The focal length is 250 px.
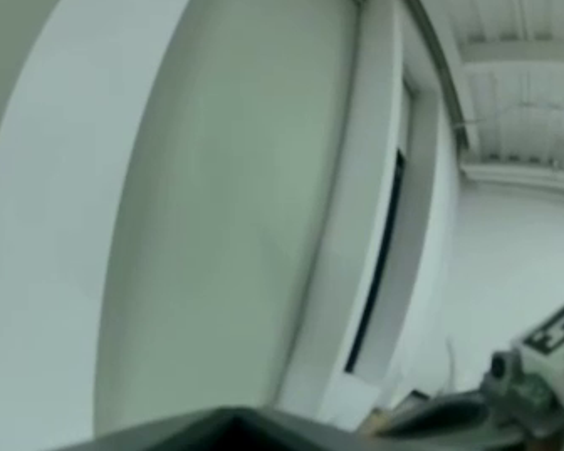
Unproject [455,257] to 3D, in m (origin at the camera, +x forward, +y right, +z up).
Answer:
(2.536, 1.862, -0.262)

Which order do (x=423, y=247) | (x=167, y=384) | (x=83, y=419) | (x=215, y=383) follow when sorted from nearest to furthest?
(x=83, y=419)
(x=167, y=384)
(x=215, y=383)
(x=423, y=247)

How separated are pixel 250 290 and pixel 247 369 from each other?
11.82 inches

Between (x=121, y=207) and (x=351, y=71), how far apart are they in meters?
1.154

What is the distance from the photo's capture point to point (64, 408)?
26.1cm

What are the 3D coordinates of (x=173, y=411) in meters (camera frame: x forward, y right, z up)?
(0.575, -0.311, -0.553)

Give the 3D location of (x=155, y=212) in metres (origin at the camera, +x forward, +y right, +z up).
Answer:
(0.550, -0.292, 0.041)

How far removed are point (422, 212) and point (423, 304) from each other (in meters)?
0.726

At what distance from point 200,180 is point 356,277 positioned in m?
0.623

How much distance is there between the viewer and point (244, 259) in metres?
0.749

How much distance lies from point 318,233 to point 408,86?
1516 millimetres

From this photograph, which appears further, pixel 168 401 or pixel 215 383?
pixel 215 383

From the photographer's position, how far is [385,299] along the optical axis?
5.132 ft

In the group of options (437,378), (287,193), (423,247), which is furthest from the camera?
(437,378)

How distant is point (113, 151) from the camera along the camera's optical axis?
1.144ft

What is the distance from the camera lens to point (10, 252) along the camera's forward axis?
0.760 ft

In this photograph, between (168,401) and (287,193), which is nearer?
(168,401)

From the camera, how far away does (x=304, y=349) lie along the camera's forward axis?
925 millimetres

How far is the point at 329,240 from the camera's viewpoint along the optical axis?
3.297 ft

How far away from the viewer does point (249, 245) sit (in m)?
0.762

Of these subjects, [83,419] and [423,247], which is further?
[423,247]

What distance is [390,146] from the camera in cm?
99.5

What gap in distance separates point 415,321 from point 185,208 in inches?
69.64
